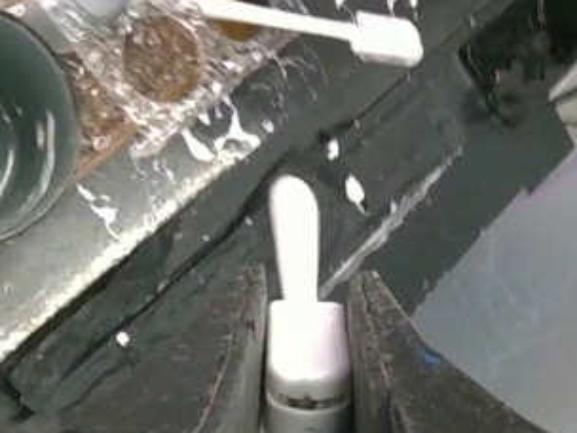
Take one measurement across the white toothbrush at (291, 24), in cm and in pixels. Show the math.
Physical size ~ 10.1 cm
Edge pixels: (188, 7), (423, 46)
Apparent size = sqrt((423 - 188)**2 + (46 - 7)**2) = 238 px
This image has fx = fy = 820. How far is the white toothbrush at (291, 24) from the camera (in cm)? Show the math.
Distance = focal length * physical size / apparent size = 820 * 10.1 / 238 = 34.8 cm
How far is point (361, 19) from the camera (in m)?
0.352
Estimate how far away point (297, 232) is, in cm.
14.1
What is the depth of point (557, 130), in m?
0.608
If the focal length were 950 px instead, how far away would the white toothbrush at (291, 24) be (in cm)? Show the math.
Distance = focal length * physical size / apparent size = 950 * 10.1 / 238 = 40.3 cm
